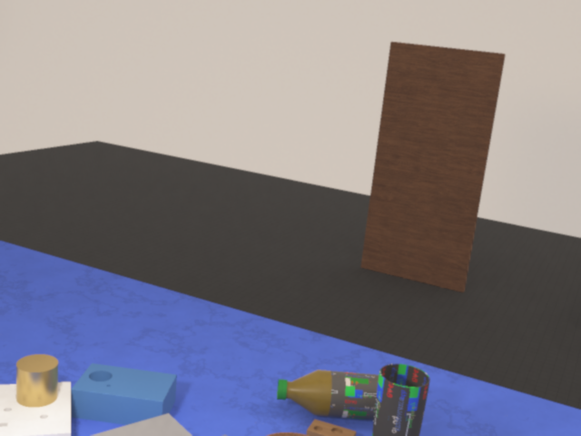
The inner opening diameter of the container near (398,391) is 0.065m.
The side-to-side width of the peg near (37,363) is 0.053m.
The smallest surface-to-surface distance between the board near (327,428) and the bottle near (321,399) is 0.011m.
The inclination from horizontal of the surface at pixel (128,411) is 90°.
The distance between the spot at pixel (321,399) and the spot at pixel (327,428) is 0.042m.
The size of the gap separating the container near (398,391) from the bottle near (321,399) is 0.031m.
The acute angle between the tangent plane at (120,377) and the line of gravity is 90°.
